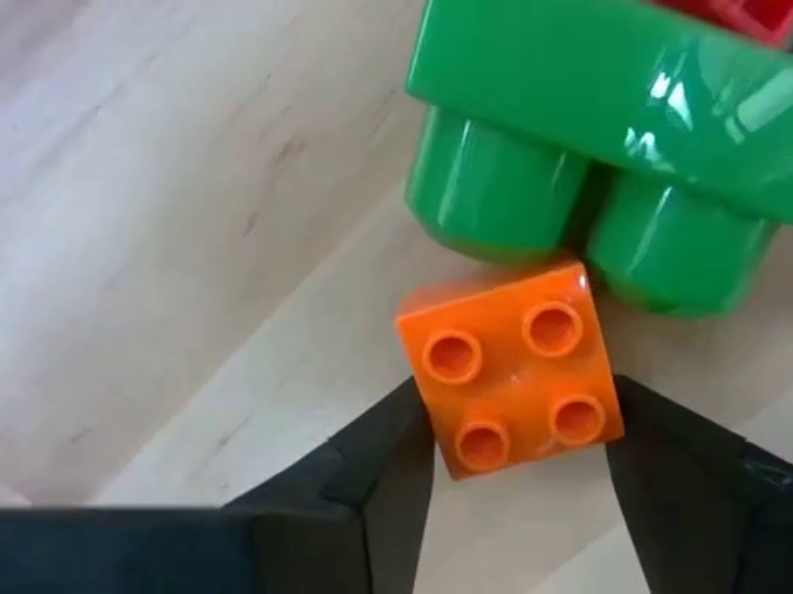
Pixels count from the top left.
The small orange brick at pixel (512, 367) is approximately 1.2in in width.
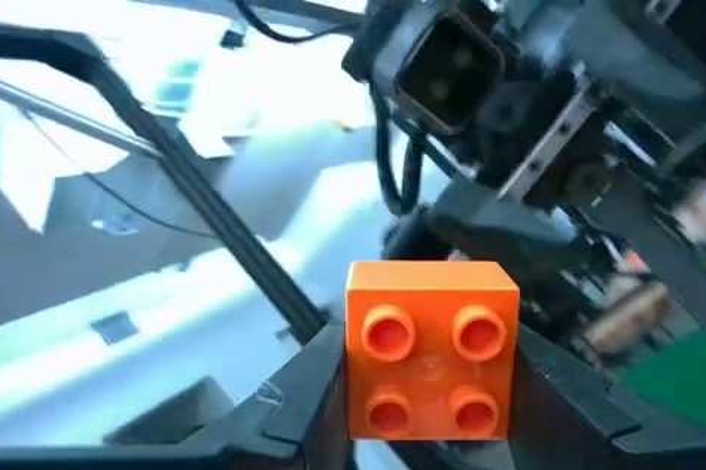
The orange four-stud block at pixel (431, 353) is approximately 1.2in in width.
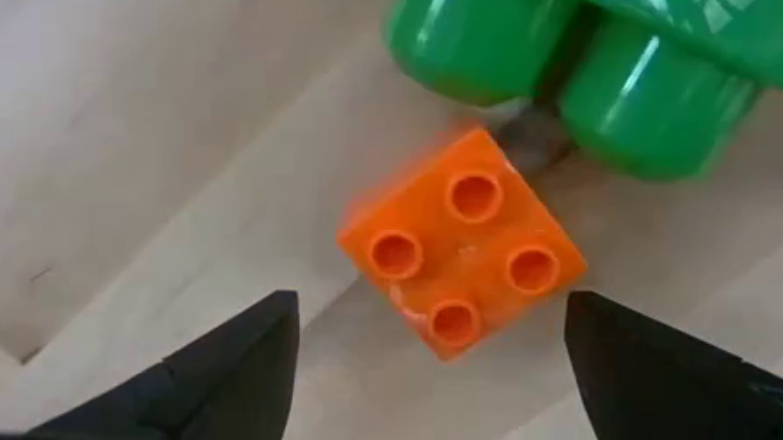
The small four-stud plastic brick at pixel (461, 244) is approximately 1.2in in width.
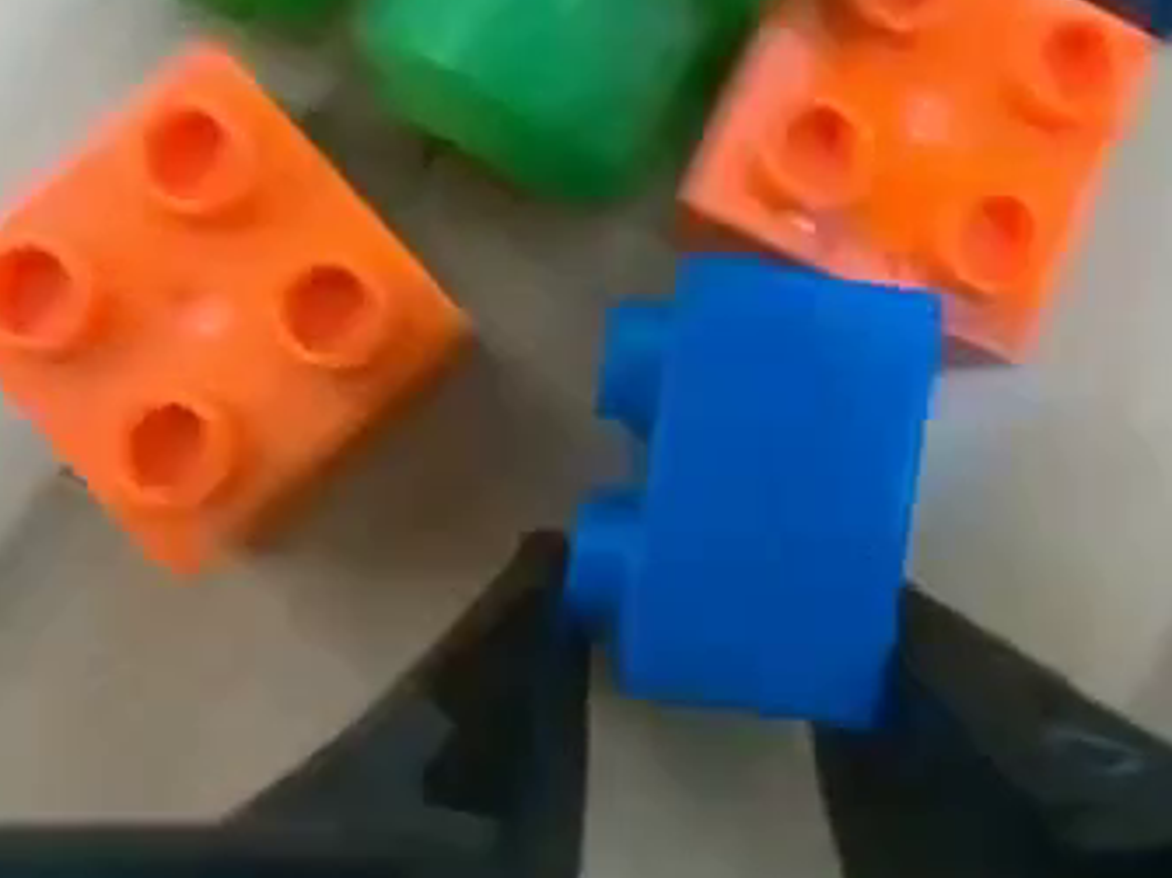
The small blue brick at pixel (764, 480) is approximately 0.7in in width.
